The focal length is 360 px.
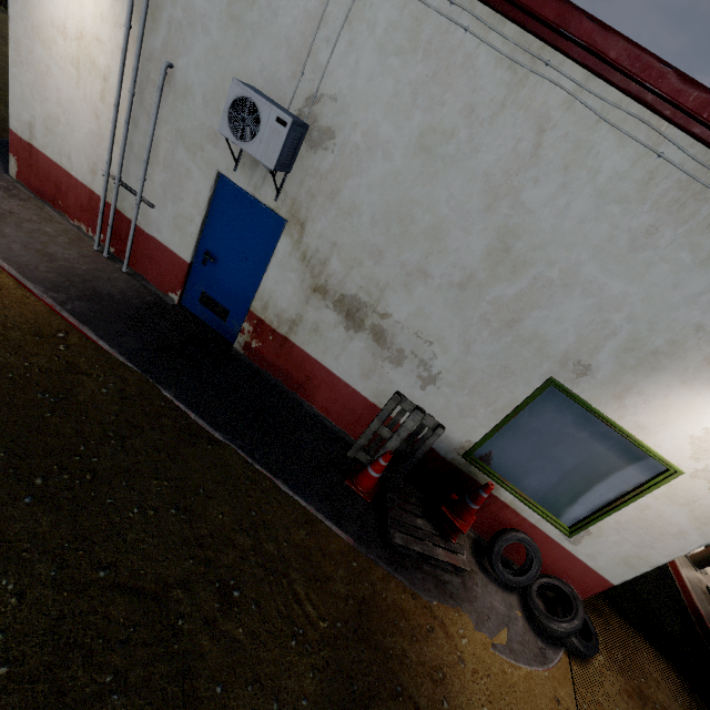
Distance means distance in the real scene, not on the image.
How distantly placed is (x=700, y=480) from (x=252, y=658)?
190 inches

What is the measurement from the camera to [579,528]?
179 inches

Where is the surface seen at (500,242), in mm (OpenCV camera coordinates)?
(1515, -1169, 3686)

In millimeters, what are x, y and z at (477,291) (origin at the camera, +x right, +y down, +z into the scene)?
(1362, -709, 3945)

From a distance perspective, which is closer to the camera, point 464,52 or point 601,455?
point 464,52

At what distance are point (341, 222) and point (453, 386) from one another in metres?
2.43

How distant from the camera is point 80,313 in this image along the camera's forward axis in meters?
4.57

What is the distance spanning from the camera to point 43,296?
4.49 m

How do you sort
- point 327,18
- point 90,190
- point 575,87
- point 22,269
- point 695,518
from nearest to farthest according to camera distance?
point 575,87
point 327,18
point 695,518
point 22,269
point 90,190

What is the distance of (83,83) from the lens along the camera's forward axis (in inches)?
186

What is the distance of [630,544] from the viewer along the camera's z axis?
4.41 metres

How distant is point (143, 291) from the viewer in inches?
215

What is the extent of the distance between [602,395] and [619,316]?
0.89 m

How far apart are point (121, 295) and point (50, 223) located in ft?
6.01

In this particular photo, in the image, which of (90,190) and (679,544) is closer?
(679,544)

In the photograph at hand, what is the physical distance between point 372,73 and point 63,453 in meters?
4.75

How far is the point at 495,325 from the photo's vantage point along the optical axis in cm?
402

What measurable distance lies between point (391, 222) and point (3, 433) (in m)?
4.30

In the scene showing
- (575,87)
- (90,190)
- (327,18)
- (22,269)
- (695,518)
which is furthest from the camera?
(90,190)

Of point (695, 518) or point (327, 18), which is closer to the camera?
point (327, 18)

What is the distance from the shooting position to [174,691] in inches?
101

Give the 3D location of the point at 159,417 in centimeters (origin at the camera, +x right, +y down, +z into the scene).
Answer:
(-225, 72, 409)

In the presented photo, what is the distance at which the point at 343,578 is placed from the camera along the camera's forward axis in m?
3.79
